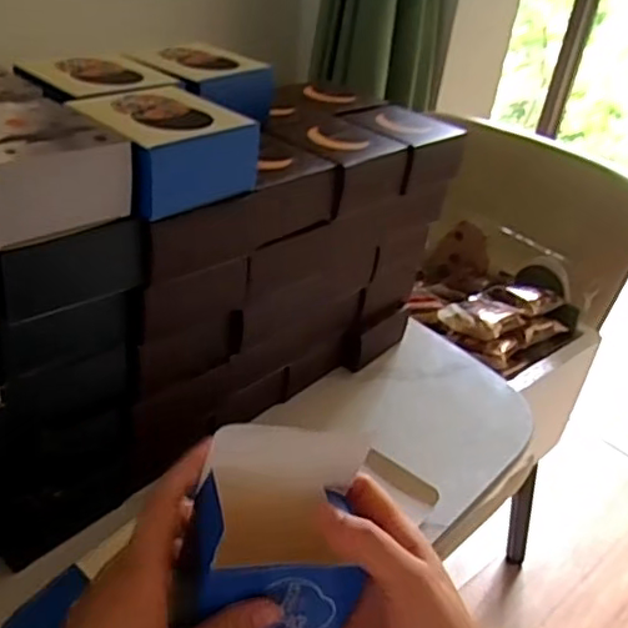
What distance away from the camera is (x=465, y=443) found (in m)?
0.616

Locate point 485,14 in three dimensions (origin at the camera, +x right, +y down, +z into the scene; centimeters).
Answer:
(36.2, -63.4, 146.6)

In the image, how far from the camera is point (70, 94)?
427 mm

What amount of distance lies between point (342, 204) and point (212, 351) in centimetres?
15.1

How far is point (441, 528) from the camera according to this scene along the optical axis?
1.749ft

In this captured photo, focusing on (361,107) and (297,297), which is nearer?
(297,297)

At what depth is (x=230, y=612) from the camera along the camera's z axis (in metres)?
0.333

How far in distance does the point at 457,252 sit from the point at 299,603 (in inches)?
31.87

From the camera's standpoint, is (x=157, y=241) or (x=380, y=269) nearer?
(x=157, y=241)

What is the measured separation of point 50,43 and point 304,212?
1.199 meters

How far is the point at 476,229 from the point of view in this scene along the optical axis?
106.9cm

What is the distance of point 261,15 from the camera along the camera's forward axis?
1622mm

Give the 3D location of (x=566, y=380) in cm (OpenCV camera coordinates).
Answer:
(35.5, 9.3, 98.1)

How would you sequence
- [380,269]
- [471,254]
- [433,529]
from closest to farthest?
[433,529] → [380,269] → [471,254]

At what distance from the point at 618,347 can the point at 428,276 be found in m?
1.355

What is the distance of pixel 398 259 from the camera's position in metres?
0.663

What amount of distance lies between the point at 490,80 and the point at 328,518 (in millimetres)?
1448

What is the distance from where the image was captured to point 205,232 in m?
0.441

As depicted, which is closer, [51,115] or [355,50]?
[51,115]

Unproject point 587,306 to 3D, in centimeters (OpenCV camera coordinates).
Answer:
(39.3, -1.1, 100.3)

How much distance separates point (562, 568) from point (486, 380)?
85.6 centimetres

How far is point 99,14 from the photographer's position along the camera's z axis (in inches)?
58.51

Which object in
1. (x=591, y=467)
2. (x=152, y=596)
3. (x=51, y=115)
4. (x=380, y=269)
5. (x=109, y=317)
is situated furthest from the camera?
(x=591, y=467)
